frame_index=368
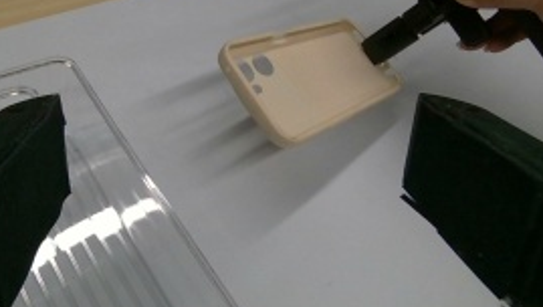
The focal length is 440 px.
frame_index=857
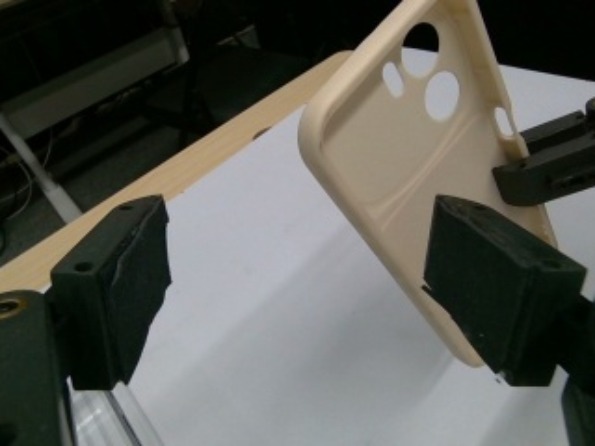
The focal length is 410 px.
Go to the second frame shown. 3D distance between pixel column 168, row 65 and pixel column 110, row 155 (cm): 45.4
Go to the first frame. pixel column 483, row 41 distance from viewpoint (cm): 34.4
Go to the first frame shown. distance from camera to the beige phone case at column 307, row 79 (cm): 32.4
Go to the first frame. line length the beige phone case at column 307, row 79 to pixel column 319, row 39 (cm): 5.5
